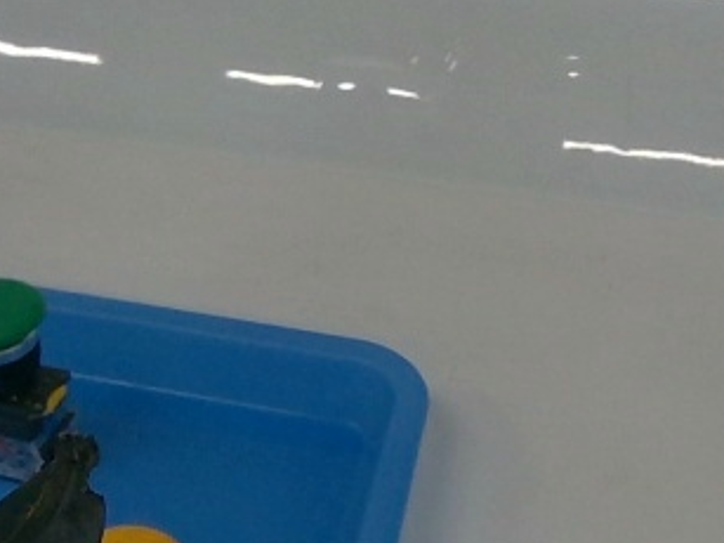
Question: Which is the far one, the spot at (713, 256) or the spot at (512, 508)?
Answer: the spot at (713, 256)

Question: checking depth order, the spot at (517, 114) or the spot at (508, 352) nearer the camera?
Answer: the spot at (508, 352)

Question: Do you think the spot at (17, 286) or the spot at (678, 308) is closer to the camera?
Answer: the spot at (17, 286)

